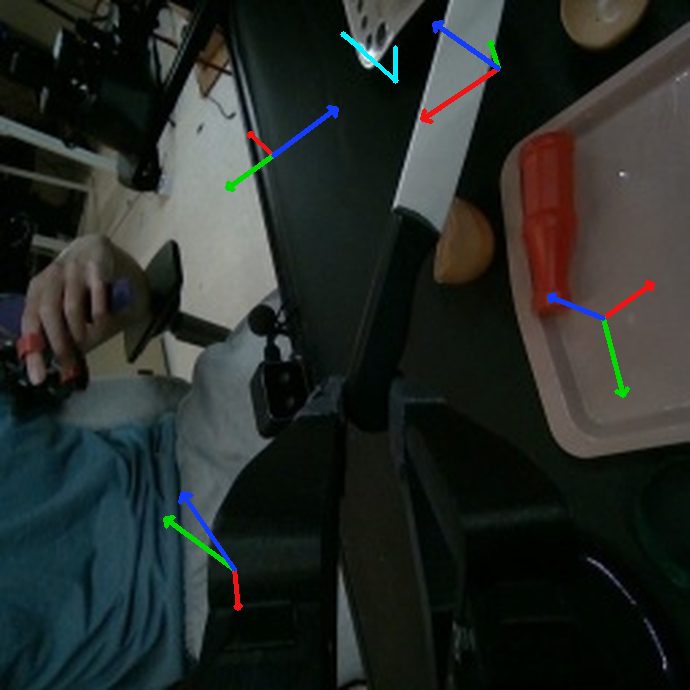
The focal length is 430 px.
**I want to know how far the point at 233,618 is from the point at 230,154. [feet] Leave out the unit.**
5.8

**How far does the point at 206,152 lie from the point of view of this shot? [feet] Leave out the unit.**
6.0

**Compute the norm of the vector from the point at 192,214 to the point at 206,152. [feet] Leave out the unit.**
0.7

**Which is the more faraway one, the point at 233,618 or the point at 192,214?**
point at 192,214

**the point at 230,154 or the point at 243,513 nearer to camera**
point at 243,513

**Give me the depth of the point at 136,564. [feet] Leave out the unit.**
2.0

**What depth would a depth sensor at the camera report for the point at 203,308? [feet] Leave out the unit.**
5.7

